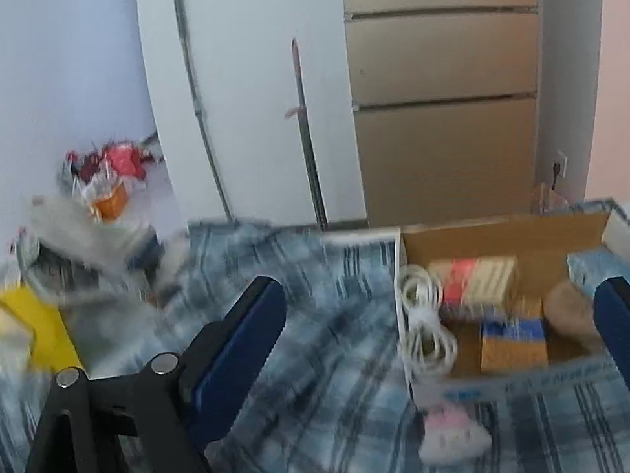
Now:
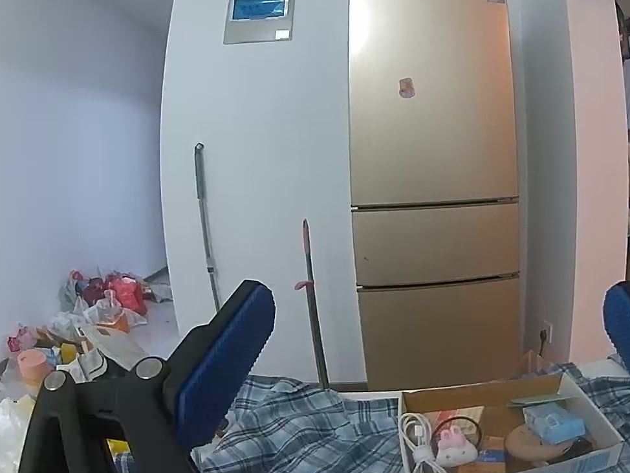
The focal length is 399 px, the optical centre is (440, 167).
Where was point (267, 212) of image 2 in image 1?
[255, 41]
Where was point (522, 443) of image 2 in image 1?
[567, 309]
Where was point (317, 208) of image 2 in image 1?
[308, 29]
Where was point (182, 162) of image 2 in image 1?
[162, 5]
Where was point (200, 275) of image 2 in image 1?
[188, 122]
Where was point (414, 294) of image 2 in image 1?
[417, 114]
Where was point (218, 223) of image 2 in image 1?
[204, 62]
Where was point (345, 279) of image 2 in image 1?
[343, 106]
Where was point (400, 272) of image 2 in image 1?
[402, 89]
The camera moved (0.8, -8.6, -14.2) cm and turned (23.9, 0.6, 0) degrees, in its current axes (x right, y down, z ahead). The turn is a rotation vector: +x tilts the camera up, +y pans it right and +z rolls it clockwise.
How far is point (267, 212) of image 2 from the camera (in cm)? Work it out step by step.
In image 1: (255, 41)
Lens distortion: too large to triangulate
Estimated depth ≈ 159.2 cm
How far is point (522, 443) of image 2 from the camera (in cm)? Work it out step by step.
In image 1: (567, 309)
Lens distortion: too large to triangulate
Estimated depth ≈ 36.5 cm
